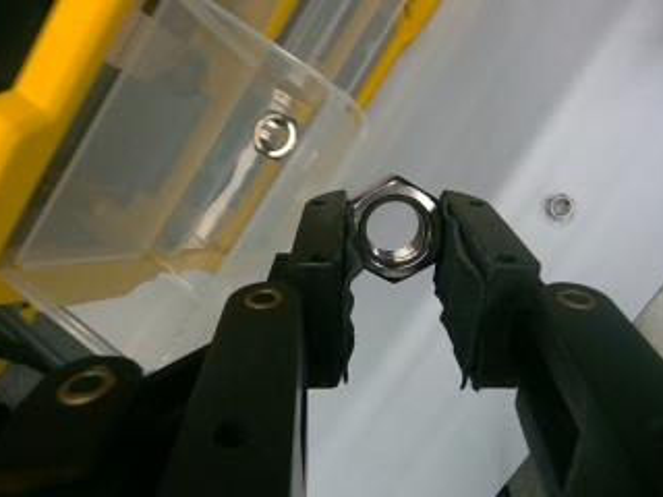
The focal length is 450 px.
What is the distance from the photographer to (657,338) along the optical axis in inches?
14.73

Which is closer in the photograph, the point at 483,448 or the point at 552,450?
the point at 552,450

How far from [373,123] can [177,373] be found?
1.263ft

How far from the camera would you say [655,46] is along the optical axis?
14.49 inches

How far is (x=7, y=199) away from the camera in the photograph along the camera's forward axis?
15.1 cm

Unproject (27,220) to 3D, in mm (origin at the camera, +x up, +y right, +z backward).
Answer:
(10, -107, -166)

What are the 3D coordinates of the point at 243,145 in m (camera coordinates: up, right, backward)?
(0.061, -0.051, -0.270)

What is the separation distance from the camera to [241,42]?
19.8 cm

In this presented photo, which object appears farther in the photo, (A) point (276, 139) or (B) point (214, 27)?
(A) point (276, 139)

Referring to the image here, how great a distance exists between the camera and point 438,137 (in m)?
0.414

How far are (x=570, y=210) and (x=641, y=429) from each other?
0.379m

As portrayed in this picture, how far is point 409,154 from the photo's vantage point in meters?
0.421

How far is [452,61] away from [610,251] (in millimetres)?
224

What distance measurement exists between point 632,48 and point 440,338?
0.309 m

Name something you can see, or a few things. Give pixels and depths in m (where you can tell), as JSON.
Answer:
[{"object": "clear drawer", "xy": [183, 156]}, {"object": "steel hex nut", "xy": [396, 226], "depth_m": 0.424}]

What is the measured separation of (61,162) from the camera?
6.39 inches

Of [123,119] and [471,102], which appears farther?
[471,102]

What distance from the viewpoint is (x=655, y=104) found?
369 mm
